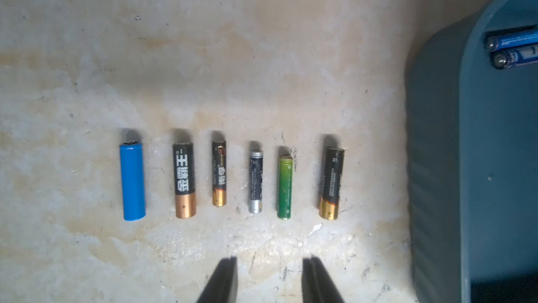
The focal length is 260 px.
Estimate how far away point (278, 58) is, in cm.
18.7
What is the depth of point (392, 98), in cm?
19.8
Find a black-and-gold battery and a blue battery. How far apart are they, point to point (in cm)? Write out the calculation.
Black-and-gold battery: pixel (220, 145), depth ≈ 18.0 cm
Blue battery: pixel (132, 153), depth ≈ 17.1 cm
Offset across the image ≈ 5.6 cm
Depth offset = 18.0 - 17.1 = 0.9 cm
Straight-line distance = sqrt(offset across the image^2 + depth offset^2) = sqrt(5.6^2 + 0.9^2) = 5.7 cm
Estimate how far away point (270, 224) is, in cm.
19.7
